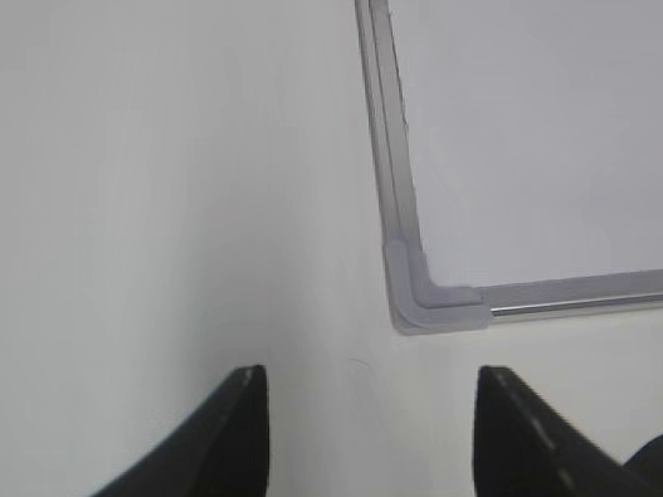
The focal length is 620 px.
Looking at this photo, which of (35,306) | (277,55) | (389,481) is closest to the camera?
(389,481)

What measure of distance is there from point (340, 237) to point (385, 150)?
0.06 metres

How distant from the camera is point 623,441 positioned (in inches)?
11.61

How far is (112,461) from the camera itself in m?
0.31

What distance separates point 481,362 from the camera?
311mm

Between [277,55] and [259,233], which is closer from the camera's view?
[259,233]

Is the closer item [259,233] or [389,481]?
[389,481]

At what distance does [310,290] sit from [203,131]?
11.8 cm

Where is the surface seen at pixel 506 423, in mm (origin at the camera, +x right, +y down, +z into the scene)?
(27, 27, 95)

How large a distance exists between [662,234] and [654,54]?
11.4 cm

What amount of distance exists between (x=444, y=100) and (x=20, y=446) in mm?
289

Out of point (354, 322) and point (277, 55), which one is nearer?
point (354, 322)

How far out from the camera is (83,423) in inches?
12.33

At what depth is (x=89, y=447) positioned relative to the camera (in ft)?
1.01

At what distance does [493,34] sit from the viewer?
1.220 feet

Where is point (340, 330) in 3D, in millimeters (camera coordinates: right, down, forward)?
(5, 43, 321)

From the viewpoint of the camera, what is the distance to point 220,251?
1.118 feet

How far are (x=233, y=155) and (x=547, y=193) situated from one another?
0.18 meters

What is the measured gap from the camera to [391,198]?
1.119 ft

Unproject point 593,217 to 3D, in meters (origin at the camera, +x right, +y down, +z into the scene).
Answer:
(0.140, -0.017, 0.329)

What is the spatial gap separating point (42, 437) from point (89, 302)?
7.0 cm

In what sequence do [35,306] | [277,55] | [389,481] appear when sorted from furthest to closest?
[277,55]
[35,306]
[389,481]

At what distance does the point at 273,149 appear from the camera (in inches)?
14.21
